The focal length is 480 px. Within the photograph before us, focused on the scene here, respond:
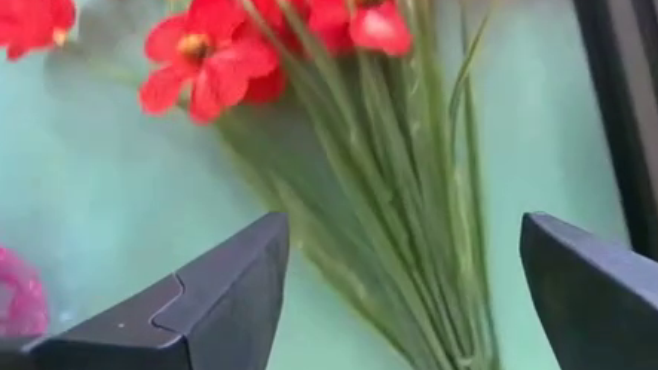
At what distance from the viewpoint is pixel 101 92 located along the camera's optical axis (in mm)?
151

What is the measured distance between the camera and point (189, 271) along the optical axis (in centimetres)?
7.8

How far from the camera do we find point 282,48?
5.09 inches

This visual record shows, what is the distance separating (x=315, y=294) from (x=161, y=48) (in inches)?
3.11

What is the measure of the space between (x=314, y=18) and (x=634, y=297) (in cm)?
9.6

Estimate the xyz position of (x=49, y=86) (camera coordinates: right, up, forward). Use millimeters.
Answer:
(-85, 30, 153)

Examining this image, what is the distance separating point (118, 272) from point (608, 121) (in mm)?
152

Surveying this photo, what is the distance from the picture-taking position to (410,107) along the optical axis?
0.446 ft

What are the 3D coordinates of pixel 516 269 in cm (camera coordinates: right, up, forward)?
(5.5, -2.5, 13.8)

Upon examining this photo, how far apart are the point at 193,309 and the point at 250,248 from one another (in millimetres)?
21

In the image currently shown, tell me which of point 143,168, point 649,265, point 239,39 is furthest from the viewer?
point 143,168

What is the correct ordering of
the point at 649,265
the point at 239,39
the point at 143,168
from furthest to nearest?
the point at 143,168 > the point at 239,39 > the point at 649,265

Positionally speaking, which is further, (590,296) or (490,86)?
(490,86)

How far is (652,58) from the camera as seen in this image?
5.17 inches

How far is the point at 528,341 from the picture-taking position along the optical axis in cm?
13.7

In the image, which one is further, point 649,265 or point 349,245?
point 349,245

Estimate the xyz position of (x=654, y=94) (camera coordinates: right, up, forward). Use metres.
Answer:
(0.095, 0.026, 0.131)

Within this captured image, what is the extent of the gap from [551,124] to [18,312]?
6.32 inches

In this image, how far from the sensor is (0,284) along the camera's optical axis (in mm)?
141

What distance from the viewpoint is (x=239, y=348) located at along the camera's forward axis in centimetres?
7.9

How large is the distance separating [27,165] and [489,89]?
141mm

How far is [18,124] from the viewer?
15.3 centimetres

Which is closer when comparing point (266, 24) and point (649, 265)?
point (649, 265)
